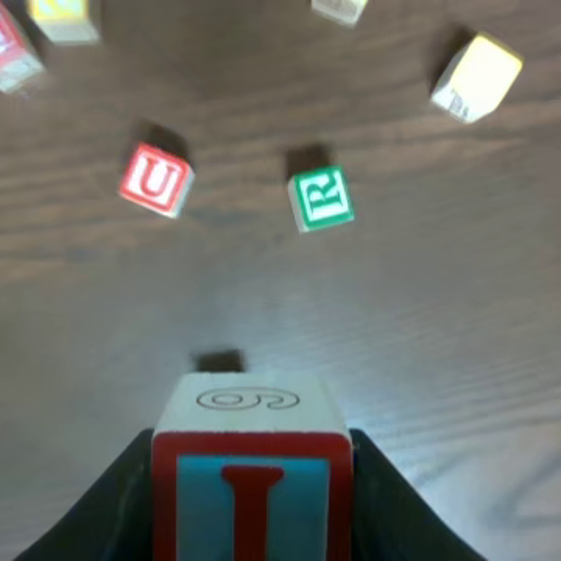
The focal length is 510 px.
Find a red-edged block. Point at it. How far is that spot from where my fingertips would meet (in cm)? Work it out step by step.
Where the fingertips would meet: pixel (237, 460), depth ≈ 9.5 cm
Red-edged block: pixel (156, 181), depth ≈ 27.3 cm
Forward = object depth - fingertip depth = 27.3 - 9.5 = 17.8 cm
Right of the fingertips ≈ -4.5 cm
Down from the fingertips ≈ -8.8 cm
Straight-line distance = √(forward² + right² + down²) = √(17.8² + (-4.5)² + (-8.8)²) = 20.4 cm
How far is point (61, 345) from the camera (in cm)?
30.9
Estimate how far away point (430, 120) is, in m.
0.30
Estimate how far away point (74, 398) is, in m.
0.31
